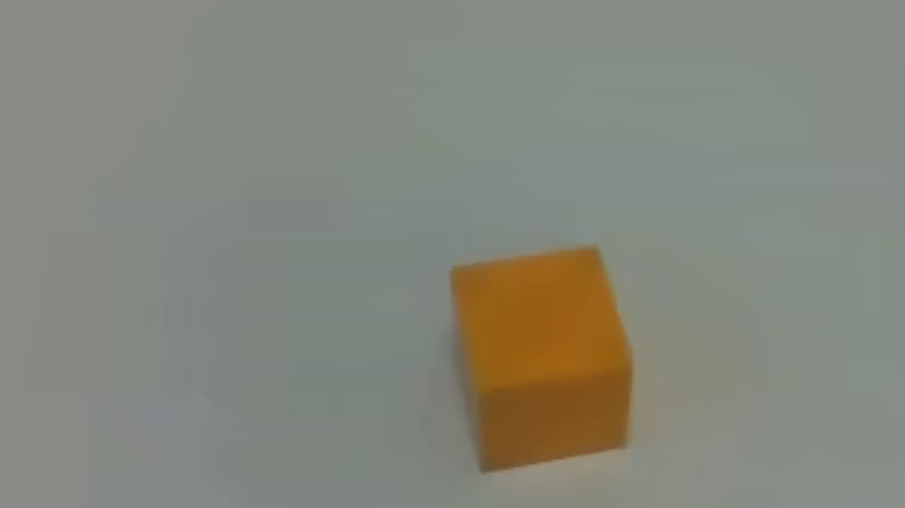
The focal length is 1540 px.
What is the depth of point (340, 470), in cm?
40.7
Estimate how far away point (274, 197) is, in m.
0.465
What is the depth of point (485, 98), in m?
0.492
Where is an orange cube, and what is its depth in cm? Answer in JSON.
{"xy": [541, 333], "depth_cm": 38.7}
